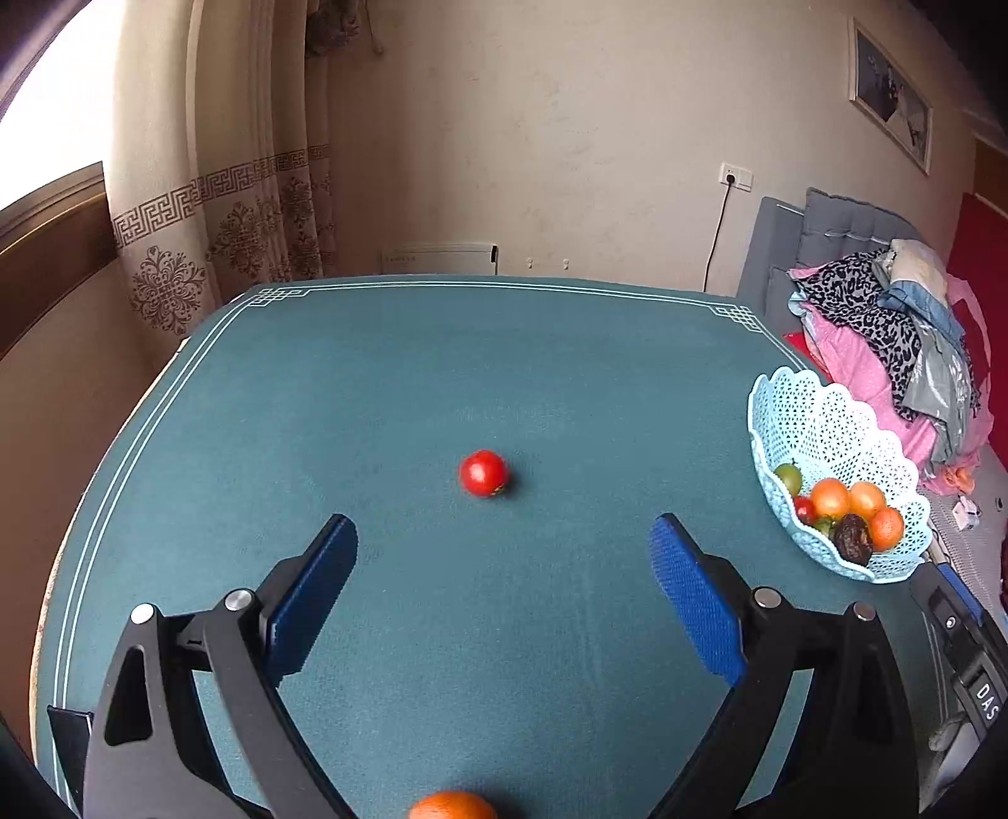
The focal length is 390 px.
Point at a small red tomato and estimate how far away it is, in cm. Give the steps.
Location: (484, 470)
Opposite edges: (467, 457), (501, 491)
Apparent span = √((501 − 467)² + (491 − 457)²) = 48 px
Real span ≈ 3.0 cm
Distance from the camera = focal length × real span / apparent span = 390 × 3.0 / 48 = 24.4 cm
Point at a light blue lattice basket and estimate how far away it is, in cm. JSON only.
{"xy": [803, 422], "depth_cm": 28.6}
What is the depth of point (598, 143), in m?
1.100
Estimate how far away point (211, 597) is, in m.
0.167
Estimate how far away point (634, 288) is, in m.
0.511
